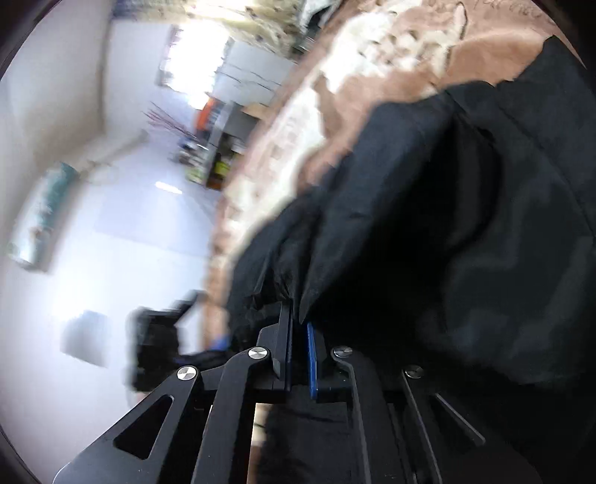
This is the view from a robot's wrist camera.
The spot at pixel (269,151) is at a depth of 0.77 meters.
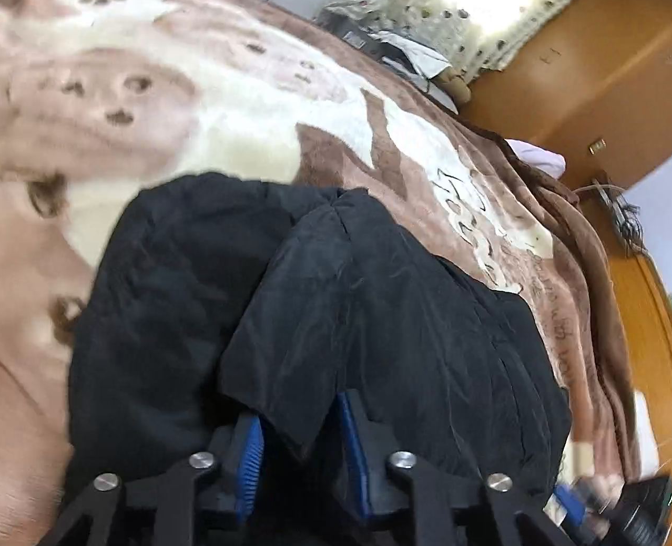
The spot at pixel (193,138) is at a depth of 0.27 meters.
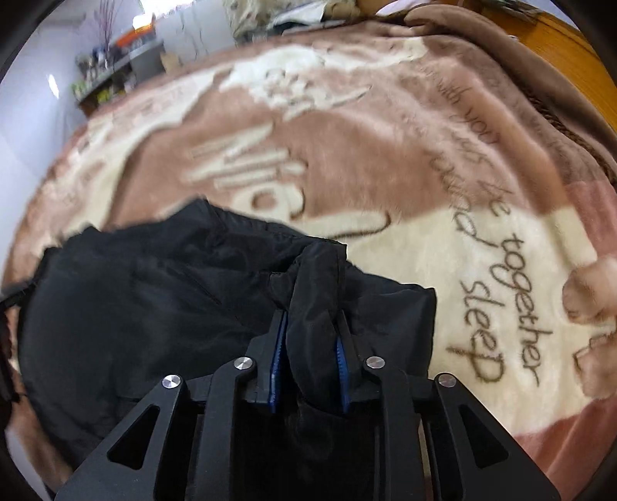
The spot at pixel (193,120) is at a depth of 0.38 meters.
